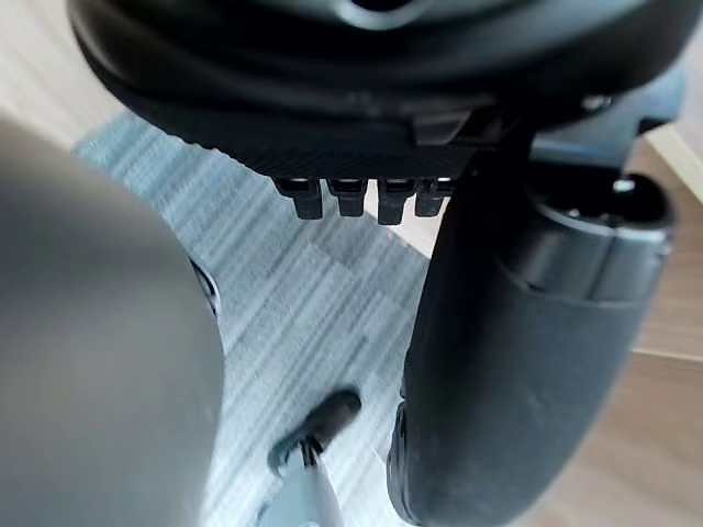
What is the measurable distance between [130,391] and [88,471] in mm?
26

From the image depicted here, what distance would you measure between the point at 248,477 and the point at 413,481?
0.60 metres

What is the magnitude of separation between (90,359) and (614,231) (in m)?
0.14

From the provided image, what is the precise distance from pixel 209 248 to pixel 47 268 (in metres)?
0.49

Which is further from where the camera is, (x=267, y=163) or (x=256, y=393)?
(x=256, y=393)

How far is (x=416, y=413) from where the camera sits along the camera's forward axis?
0.211ft

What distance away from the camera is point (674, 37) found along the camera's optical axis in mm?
38

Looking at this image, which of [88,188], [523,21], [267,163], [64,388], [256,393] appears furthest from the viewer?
[256,393]

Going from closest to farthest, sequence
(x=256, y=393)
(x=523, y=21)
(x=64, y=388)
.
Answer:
1. (x=523, y=21)
2. (x=64, y=388)
3. (x=256, y=393)

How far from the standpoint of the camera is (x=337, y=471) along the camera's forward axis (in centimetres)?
60.6

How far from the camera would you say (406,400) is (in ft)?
0.23

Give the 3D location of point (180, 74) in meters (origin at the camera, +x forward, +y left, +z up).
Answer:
(0.042, 0.024, 0.026)

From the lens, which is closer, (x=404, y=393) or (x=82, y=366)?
(x=404, y=393)

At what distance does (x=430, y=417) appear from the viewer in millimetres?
60

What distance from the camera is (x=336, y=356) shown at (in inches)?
24.22

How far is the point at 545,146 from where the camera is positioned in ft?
0.14

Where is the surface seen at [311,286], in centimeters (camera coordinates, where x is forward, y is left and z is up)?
(60.4, 10.0, -1.3)

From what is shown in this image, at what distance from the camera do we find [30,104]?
34.9cm

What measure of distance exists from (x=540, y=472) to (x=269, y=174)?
8.4cm

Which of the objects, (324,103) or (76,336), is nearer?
(324,103)

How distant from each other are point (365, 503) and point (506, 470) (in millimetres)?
682

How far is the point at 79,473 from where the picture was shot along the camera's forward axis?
9.6 cm

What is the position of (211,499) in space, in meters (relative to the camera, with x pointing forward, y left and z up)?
(0.537, 0.253, -0.361)
